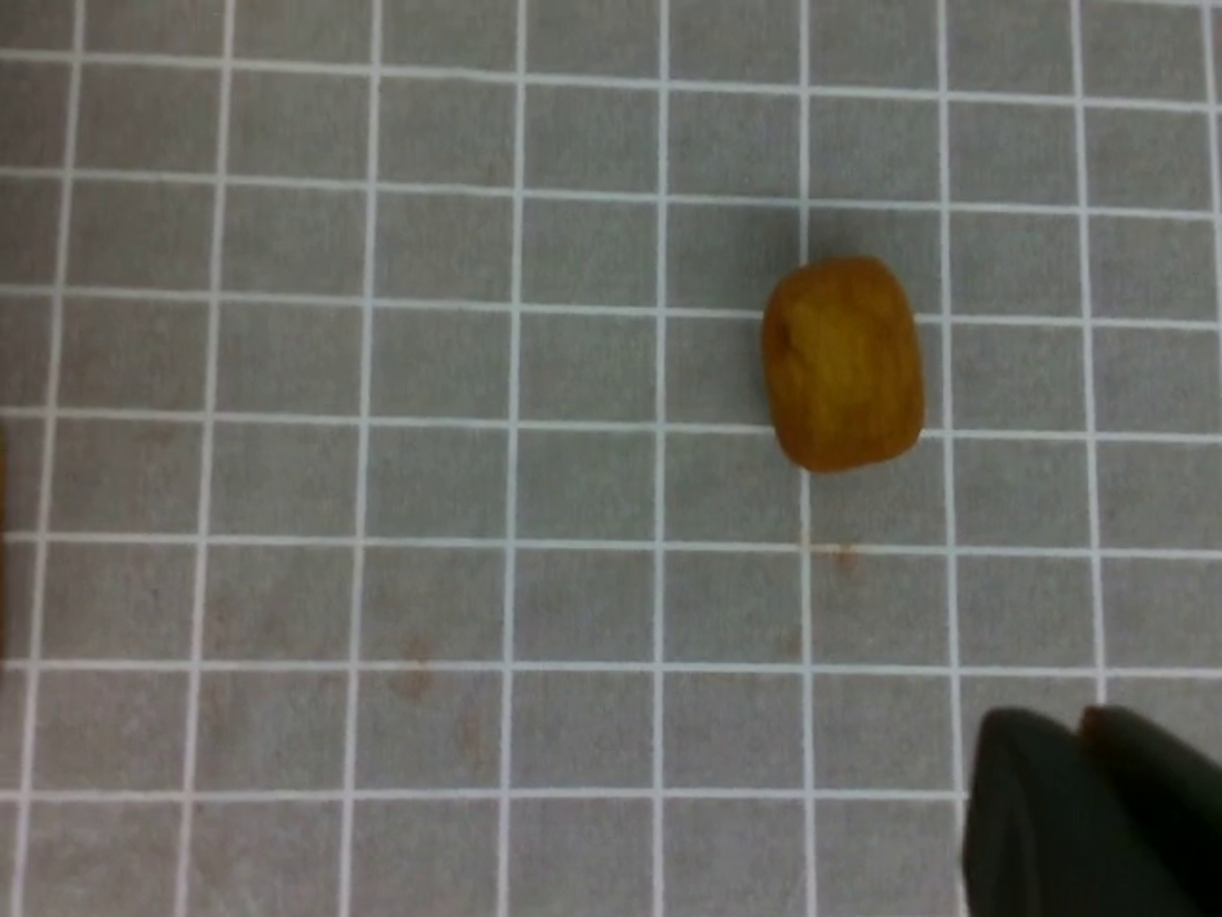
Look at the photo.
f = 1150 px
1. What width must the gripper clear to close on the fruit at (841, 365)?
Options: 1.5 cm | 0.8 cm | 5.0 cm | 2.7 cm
5.0 cm
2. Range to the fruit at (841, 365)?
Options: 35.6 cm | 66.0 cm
35.6 cm
